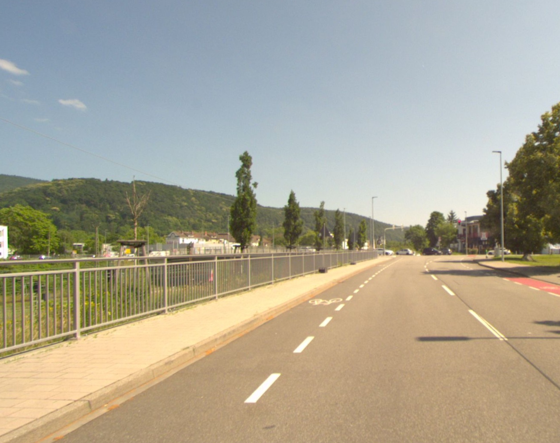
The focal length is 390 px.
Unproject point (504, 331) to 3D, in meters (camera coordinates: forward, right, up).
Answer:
(6.57, 4.28, -2.11)

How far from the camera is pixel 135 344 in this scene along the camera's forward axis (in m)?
7.34

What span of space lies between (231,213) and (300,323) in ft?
33.1

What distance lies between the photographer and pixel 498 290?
512 inches

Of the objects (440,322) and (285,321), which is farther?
(285,321)

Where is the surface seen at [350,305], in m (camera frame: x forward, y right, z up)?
(11.14, 2.08, -2.47)

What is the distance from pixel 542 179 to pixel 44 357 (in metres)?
22.3

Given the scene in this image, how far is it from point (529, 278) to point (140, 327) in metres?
17.1

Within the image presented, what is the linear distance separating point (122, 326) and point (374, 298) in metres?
7.09

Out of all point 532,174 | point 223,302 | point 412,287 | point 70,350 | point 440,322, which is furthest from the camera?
point 532,174

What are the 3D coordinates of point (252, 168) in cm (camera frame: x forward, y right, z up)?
(1929, -105, 239)

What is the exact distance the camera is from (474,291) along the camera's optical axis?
12.8m

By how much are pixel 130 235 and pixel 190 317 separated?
10.8 ft

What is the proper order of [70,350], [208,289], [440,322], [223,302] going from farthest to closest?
[223,302]
[208,289]
[440,322]
[70,350]

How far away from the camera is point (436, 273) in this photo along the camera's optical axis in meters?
22.2

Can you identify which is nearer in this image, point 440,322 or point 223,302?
point 440,322

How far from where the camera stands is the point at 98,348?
7247mm

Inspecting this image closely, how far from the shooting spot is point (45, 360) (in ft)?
21.8

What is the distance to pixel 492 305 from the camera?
31.2 feet

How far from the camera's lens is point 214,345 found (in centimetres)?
702

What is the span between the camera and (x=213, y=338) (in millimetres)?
7466

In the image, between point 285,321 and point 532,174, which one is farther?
point 532,174

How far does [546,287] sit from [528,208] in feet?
32.3
